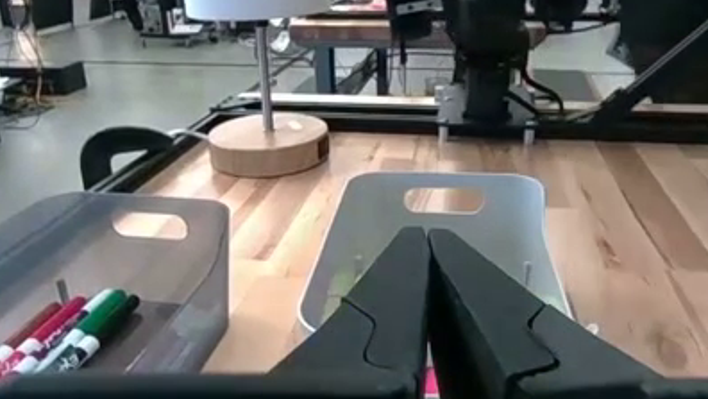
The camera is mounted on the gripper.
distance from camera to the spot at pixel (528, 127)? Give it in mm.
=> Close to 705 mm.
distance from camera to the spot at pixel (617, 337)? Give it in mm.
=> Close to 365 mm.
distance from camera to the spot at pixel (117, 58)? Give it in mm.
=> Close to 5165 mm.
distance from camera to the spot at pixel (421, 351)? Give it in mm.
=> Close to 64 mm.
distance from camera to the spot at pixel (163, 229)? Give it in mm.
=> Close to 403 mm.
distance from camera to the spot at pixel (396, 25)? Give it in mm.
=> Close to 568 mm.
